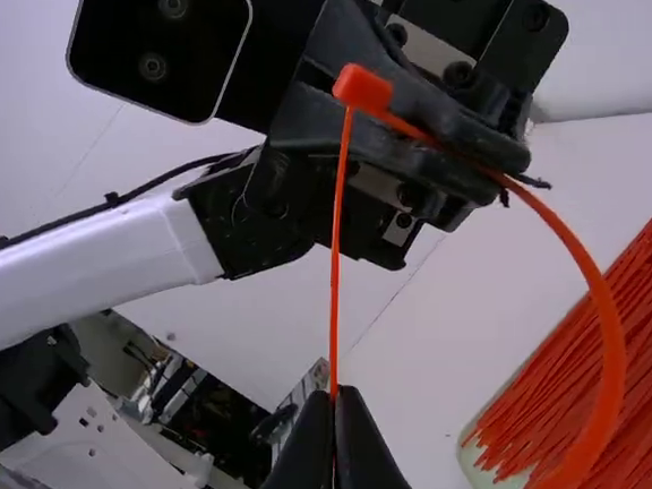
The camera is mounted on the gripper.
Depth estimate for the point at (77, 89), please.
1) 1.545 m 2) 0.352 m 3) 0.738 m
3)
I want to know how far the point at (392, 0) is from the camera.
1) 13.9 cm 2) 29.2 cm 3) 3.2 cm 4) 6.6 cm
1)
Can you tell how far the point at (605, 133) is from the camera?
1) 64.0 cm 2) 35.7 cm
1)
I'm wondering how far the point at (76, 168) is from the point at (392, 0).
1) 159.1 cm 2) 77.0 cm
2)
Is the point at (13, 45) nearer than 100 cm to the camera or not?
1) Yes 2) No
1)
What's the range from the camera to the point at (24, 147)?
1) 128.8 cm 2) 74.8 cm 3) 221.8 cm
2)
